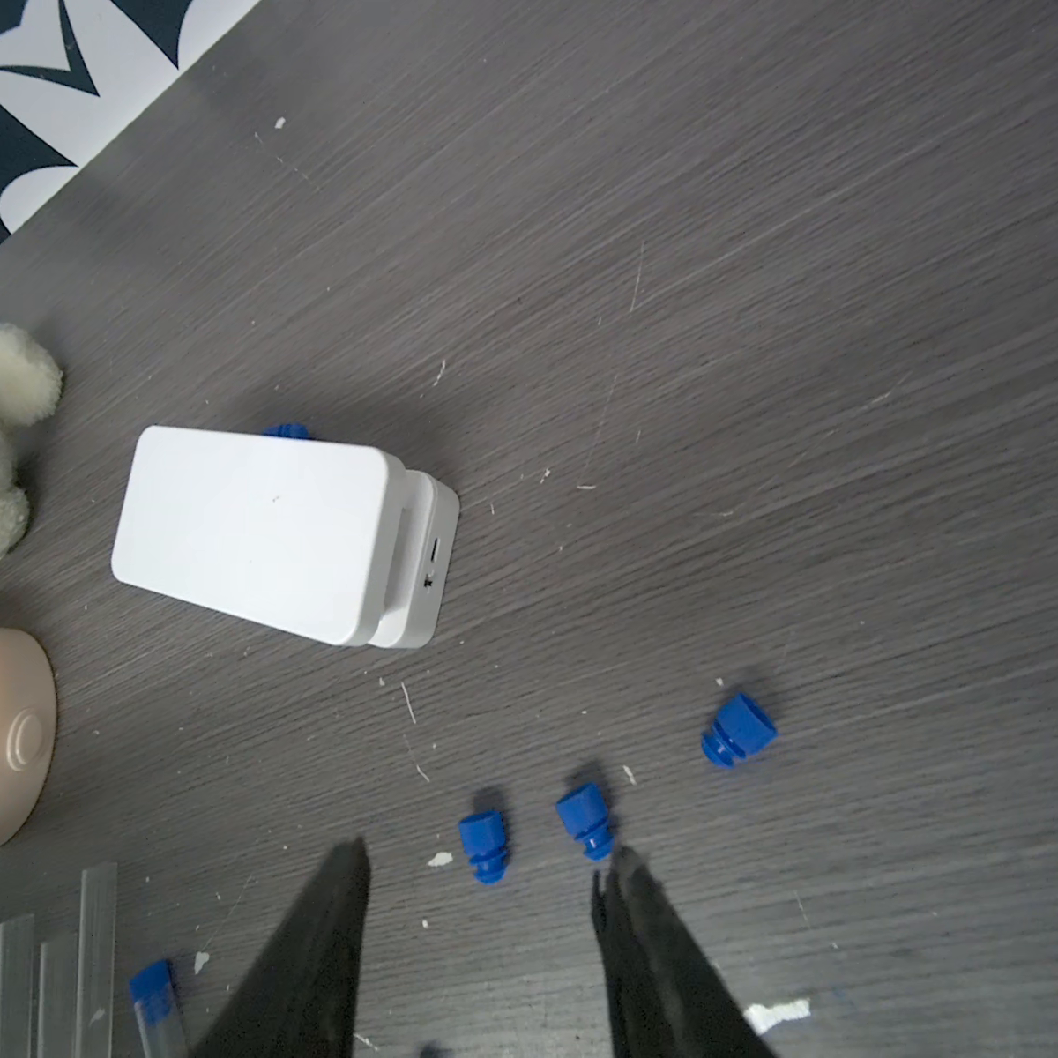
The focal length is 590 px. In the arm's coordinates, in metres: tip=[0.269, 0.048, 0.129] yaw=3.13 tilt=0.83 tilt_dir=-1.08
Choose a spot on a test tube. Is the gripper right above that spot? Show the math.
Test tube: pixel (152, 986)
Going straight down, the gripper lands at: (677, 776)
Error right in the picture: about -0.241 m
Error up in the picture: about -0.099 m
Picture right, in the arm's axes = (cos(yaw), sin(yaw)) = (cos(3.13), sin(3.13)) = (-1.000, 0.012)
Picture up, in the arm's axes = (-sin(yaw), cos(yaw)) = (-0.012, -1.000)
Move = error right * picture right + error up * picture up = -0.241 * (-1.000, 0.012) + (-0.099) * (-0.012, -1.000) = (0.242, 0.096) m
New position = tip + move = (0.269, 0.048) + (0.242, 0.096) = (0.511, 0.144) m
Length of the move = sqrt(0.242^2 + 0.096^2) = 0.260 m
Lined up (within 0.02 m)? 0.260 >= 0.02, so no
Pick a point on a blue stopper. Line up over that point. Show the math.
Blue stopper: pixel (745, 733)
Going straight down, the gripper lands at: (677, 776)
Error right in the picture: about 0.025 m
Error up in the picture: about 0.014 m
Picture right, in the arm's axes = (cos(yaw), sin(yaw)) = (cos(3.13), sin(3.13)) = (-1.000, 0.012)
Picture up, in the arm's axes = (-sin(yaw), cos(yaw)) = (-0.012, -1.000)
Move = error right * picture right + error up * picture up = 0.025 * (-1.000, 0.012) + 0.014 * (-0.012, -1.000) = (-0.025, -0.014) m
New position = tip + move = (0.269, 0.048) + (-0.025, -0.014) = (0.244, 0.034) m
Length of the move = sqrt((-0.025)^2 + (-0.014)^2) = 0.029 m
Lined up before the move (within 0.02 m)? 0.029 >= 0.02, so no
